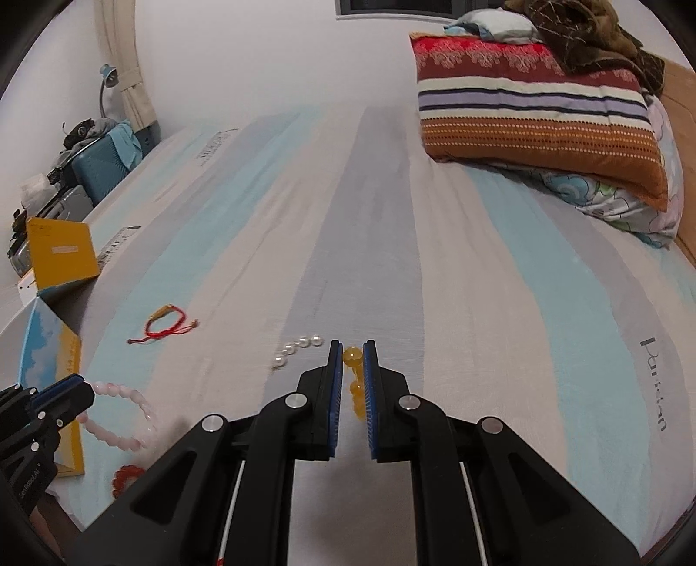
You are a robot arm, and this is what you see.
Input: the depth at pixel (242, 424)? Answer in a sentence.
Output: Pixel (242, 424) has a depth from the camera of 7.2 cm.
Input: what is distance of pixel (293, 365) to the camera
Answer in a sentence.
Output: Pixel (293, 365) is at a depth of 24.8 cm.
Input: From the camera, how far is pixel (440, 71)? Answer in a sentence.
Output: In this image, the depth of pixel (440, 71) is roughly 48.7 cm.
